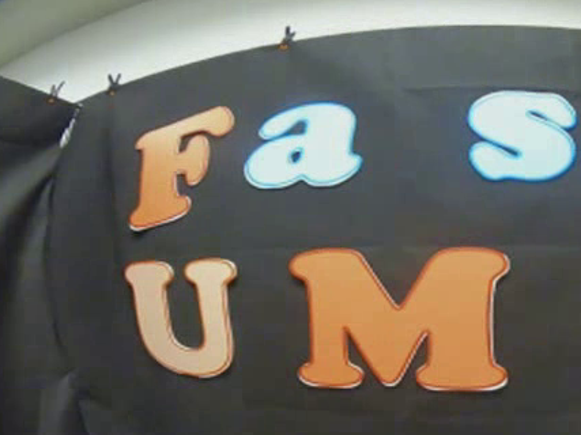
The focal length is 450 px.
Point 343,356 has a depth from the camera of 820 mm.
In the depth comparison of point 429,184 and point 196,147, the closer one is point 429,184.
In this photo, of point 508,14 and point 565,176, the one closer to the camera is point 565,176.
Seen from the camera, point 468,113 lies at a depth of 821 mm.
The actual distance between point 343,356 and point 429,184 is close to 415 mm.
